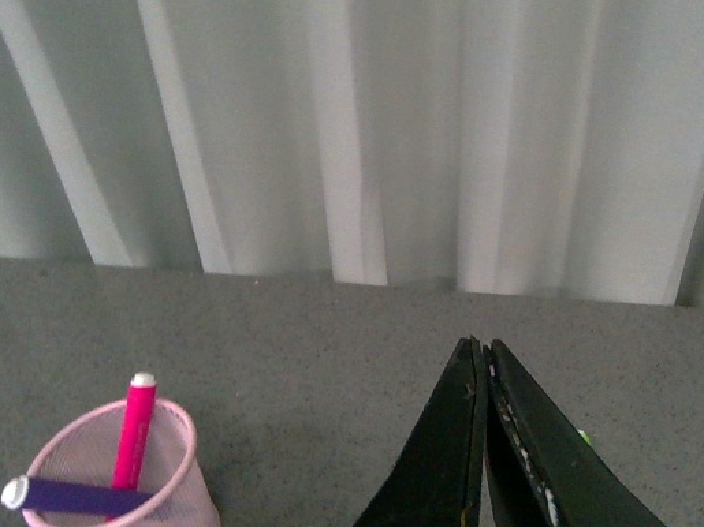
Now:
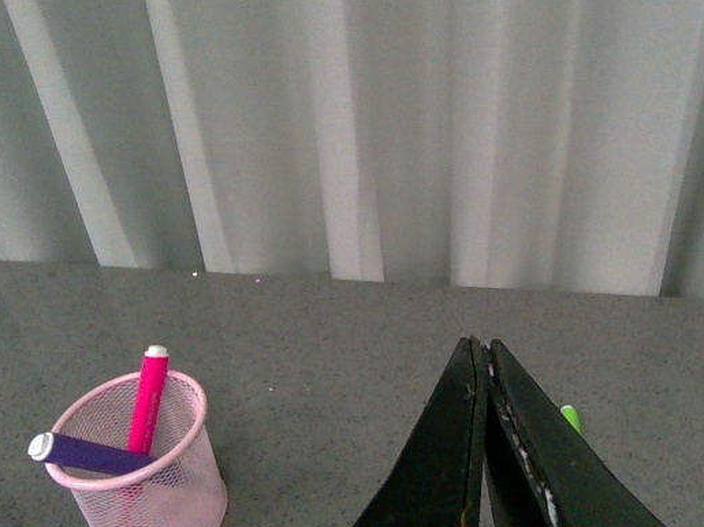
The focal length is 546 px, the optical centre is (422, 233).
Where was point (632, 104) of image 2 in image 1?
[654, 107]
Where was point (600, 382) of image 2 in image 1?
[613, 403]
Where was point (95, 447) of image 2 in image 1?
[74, 491]
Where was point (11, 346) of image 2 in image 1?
[0, 352]
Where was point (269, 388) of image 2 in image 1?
[267, 403]
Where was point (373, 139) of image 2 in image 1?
[378, 140]
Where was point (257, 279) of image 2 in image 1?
[256, 281]
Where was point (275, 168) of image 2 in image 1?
[274, 167]
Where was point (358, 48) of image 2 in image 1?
[362, 44]
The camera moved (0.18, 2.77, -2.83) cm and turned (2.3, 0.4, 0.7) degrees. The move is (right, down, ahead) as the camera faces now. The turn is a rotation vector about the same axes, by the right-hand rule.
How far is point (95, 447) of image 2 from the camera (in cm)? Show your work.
Match in image 1: (74, 491)
Lens distortion: small
Corrected for the turn = (74, 491) rotated by (-2.3, -0.4, -0.7) degrees = (65, 524)
Parallax in y = 524 − 447 = 77 px
Pixels from centre = 524 − 233 = 291 px
Depth = (focal length × move down − pixels from centre × move ahead) ÷ parallax = (546 × 2.77 − 291 × (-2.83)) ÷ 77 = (1512.42 − (-823.53)) ÷ 77 = 2335.95 ÷ 77 = 30.3 cm
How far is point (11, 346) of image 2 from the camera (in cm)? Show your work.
Match in image 1: (0, 352)
Lens distortion: small
Corrected for the turn = (0, 352) rotated by (-2.3, -0.4, -0.7) degrees = (-9, 381)
Parallax in y = 381 − 346 = 35 px
Pixels from centre = 381 − 233 = 148 px
Depth = (focal length × move down − pixels from centre × move ahead) ÷ parallax = (546 × 2.77 − 148 × (-2.83)) ÷ 35 = (1512.42 − (-418.84)) ÷ 35 = 1931.26 ÷ 35 = 55.2 cm
